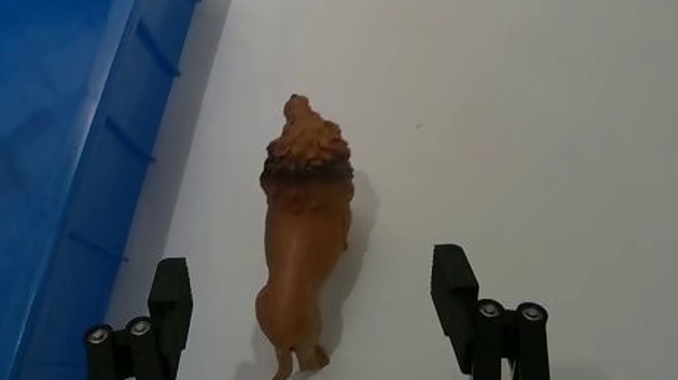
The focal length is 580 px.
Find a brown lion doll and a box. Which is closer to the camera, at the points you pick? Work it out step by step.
Brown lion doll: at (304, 211), depth: about 20.2 cm
Box: at (142, 78), depth: about 26.1 cm
Comparison: 20.2 < 26.1
Closer: brown lion doll
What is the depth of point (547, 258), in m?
0.24
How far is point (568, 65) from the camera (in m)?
0.27
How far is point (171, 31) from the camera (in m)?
0.29
